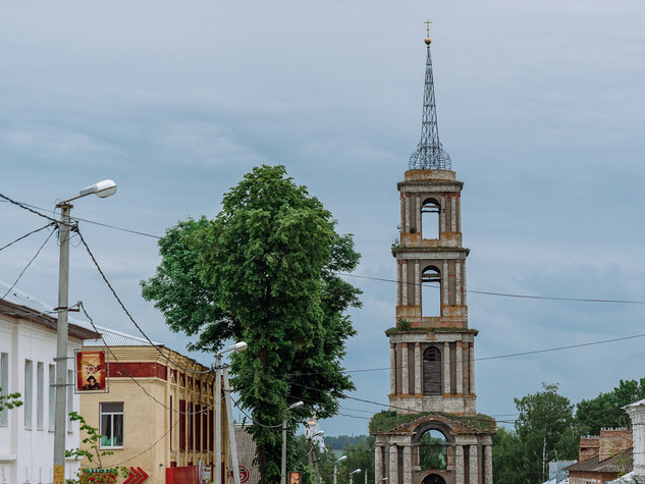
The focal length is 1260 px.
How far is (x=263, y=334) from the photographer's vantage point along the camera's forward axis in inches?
2018

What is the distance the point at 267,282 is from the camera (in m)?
51.4

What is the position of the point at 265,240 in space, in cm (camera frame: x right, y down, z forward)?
(-230, -3, 5112)

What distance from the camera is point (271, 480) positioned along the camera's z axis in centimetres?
5370

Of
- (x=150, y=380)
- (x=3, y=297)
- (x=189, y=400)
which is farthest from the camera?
(x=189, y=400)

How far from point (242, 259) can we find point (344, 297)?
907 centimetres

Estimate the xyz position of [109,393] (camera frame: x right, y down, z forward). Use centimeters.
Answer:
(-843, 603, 5014)

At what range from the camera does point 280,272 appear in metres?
50.8

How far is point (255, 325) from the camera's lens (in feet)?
169

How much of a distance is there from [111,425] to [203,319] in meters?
9.85

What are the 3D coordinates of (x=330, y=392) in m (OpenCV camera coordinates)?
(0.37, 6.84, 56.92)

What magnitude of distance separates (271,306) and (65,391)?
92.2 ft

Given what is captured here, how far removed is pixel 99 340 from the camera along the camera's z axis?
51.3 metres

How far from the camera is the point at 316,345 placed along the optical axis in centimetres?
5414

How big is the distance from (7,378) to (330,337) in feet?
80.8

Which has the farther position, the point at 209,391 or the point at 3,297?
the point at 209,391

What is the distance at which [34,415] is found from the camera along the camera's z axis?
3699 centimetres

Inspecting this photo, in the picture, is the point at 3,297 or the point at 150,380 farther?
the point at 150,380

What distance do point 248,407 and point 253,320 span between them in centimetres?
353

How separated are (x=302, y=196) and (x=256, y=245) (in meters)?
4.16

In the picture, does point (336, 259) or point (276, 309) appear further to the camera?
point (336, 259)

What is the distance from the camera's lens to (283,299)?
51357 millimetres

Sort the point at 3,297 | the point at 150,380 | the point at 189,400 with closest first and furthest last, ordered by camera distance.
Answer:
the point at 3,297
the point at 150,380
the point at 189,400
